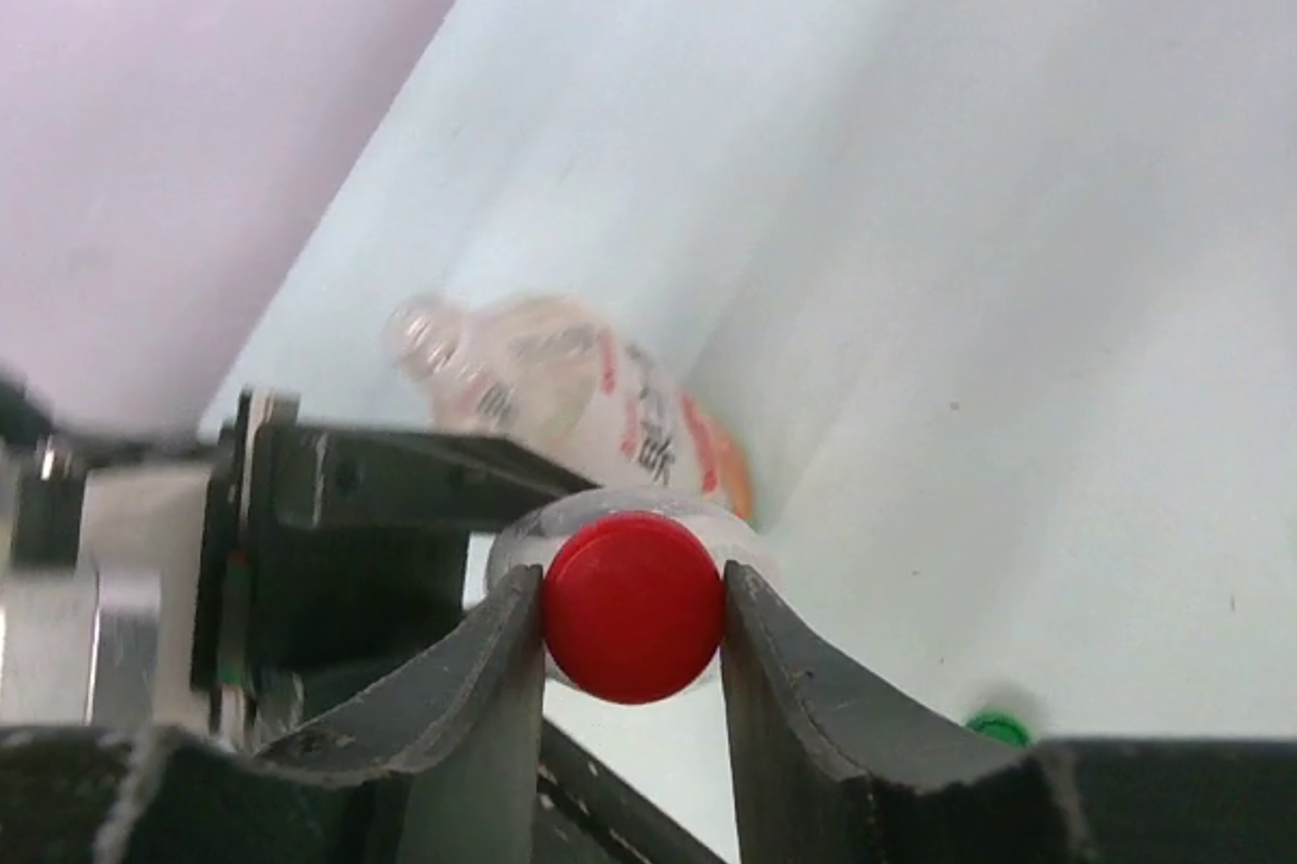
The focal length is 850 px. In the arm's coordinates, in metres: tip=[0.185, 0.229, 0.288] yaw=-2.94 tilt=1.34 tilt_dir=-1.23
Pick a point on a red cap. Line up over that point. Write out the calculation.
Red cap: pixel (630, 608)
Where the gripper would land: (634, 585)
Gap right in the image: about 0.006 m
Gap up in the image: about -0.008 m
Image right, in the arm's axes = (cos(yaw), sin(yaw)) = (cos(-2.94), sin(-2.94)) = (-0.980, -0.200)
Image up, in the arm's axes = (-sin(yaw), cos(yaw)) = (0.200, -0.980)
Move = gap right * image right + gap up * image up = 0.006 * (-0.980, -0.200) + (-0.008) * (0.200, -0.980) = (-0.007, 0.007) m
Goal = tip + move = (0.185, 0.229) + (-0.007, 0.007) = (0.178, 0.236) m
Length of the move = sqrt((-0.007)^2 + 0.007^2) = 0.010 m
Lined up to begin with (within 0.02 m)? 0.010 < 0.02, so yes
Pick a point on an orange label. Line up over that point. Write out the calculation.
Orange label: pixel (567, 388)
Where the gripper would land: (634, 585)
Gap right in the image: about -0.083 m
Gap up in the image: about 0.110 m
Image right, in the arm's axes = (cos(yaw), sin(yaw)) = (cos(-2.94), sin(-2.94)) = (-0.980, -0.200)
Image up, in the arm's axes = (-sin(yaw), cos(yaw)) = (0.200, -0.980)
Move = gap right * image right + gap up * image up = -0.083 * (-0.980, -0.200) + 0.110 * (0.200, -0.980) = (0.103, -0.091) m
Goal = tip + move = (0.185, 0.229) + (0.103, -0.091) = (0.288, 0.138) m
Length of the move = sqrt(0.103^2 + (-0.091)^2) = 0.137 m
Lined up to begin with (within 0.02 m)? 0.137 >= 0.02, so no
